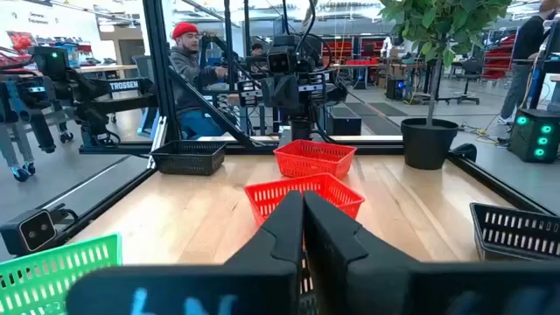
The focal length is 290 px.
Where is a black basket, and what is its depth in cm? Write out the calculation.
Pixel: (185, 157)
Edges: (152, 156), (223, 159)
Size in pixels = sqrt((223 - 152)^2 + (159 - 156)^2) = 71 px
Physical size ≈ 16.5 cm
Depth = focal length * physical size / size in pixels = 290 * 16.5 / 71 = 67.4 cm
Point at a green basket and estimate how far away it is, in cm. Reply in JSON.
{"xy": [39, 275], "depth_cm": 30.2}
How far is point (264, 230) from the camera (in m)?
0.073
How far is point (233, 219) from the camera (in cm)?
47.1
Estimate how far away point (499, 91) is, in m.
4.749
